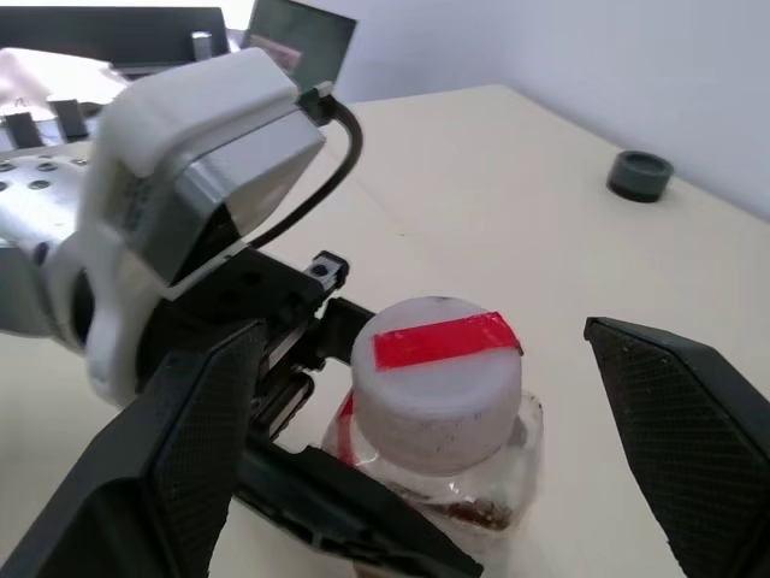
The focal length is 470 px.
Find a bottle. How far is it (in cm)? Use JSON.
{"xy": [437, 420], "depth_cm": 9.8}
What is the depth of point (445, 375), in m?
0.103
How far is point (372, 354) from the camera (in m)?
0.109
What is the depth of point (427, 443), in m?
0.102
